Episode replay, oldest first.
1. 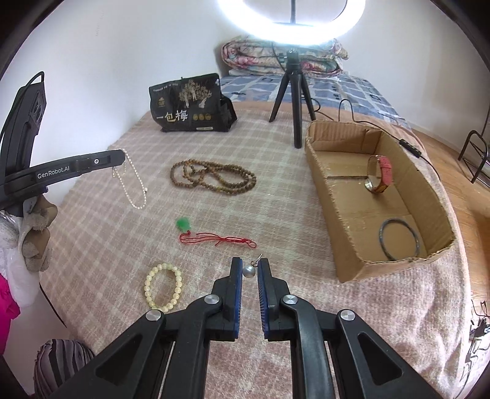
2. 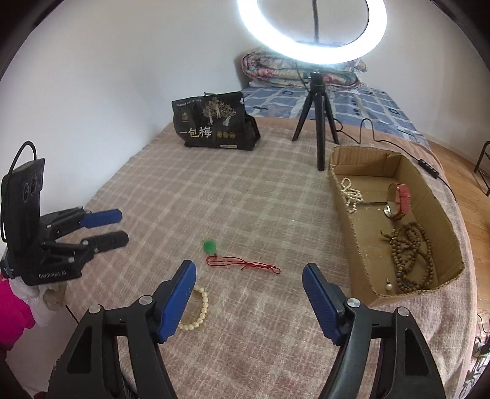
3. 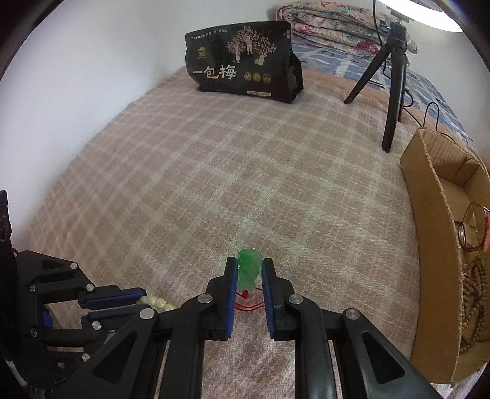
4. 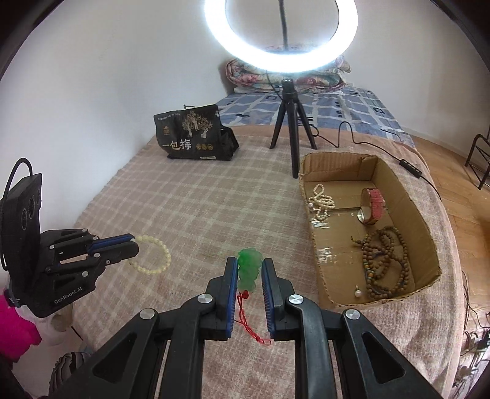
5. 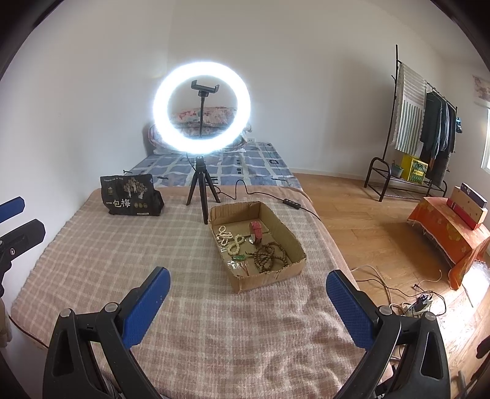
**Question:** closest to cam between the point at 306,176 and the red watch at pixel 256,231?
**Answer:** the red watch at pixel 256,231

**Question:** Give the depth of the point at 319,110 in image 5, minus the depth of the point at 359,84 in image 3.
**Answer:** 134.5 cm

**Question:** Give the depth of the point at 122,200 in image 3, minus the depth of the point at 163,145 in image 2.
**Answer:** -35.5 cm

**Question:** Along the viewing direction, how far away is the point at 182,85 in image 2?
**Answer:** around 66.0 cm

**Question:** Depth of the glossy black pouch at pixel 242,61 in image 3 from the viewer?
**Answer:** around 25.0 cm

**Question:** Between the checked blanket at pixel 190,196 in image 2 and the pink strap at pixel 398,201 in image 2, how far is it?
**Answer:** around 37.5 cm

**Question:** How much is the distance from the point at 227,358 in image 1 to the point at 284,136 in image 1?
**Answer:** around 39.9 cm

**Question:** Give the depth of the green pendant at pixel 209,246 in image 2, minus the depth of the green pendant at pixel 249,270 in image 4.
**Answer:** 15.5 cm

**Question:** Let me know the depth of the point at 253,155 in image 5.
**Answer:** around 131.6 cm

